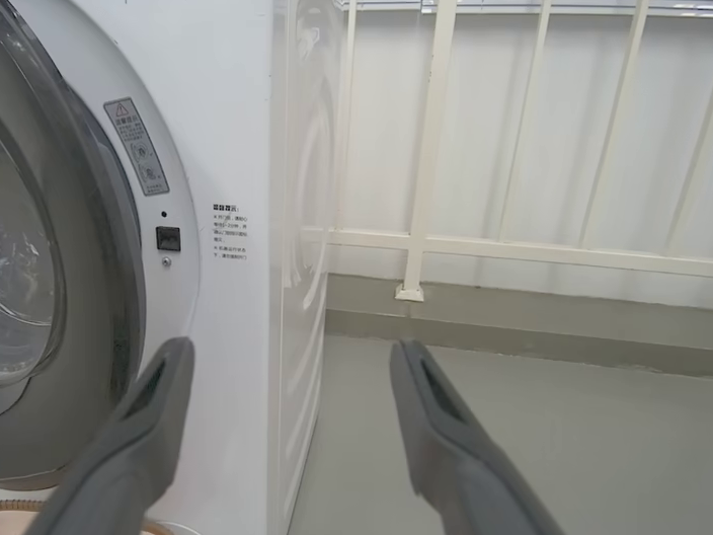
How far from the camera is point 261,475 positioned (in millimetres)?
493

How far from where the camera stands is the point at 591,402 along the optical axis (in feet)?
3.780

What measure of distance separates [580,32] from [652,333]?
29.34 inches

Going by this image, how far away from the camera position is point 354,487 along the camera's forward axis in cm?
81.3

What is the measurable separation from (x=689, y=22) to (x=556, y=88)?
28.5 centimetres

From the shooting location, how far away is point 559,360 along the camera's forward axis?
132.8cm

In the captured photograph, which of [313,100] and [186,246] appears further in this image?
[313,100]

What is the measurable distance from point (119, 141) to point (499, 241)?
3.796ft

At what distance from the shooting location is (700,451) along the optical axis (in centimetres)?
101.4

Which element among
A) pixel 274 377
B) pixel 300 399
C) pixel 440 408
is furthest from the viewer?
pixel 300 399

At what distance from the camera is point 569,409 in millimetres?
1119

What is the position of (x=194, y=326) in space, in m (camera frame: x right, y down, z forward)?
(-0.151, 0.054, 0.443)

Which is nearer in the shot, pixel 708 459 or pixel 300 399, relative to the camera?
pixel 300 399

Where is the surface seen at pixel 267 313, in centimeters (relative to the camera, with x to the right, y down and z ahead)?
(-8.0, 4.0, 43.5)

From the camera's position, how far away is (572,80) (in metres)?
1.347

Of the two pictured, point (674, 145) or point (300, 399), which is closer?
point (300, 399)

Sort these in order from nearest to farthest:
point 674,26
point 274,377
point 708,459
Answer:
point 274,377
point 708,459
point 674,26

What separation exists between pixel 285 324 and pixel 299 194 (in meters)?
0.136

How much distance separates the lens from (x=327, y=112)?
0.690 meters

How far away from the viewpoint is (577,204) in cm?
142.5

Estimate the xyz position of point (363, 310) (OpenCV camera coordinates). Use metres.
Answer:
(0.009, 0.113, 1.343)

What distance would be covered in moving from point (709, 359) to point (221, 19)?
1.368m

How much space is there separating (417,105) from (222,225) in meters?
1.117
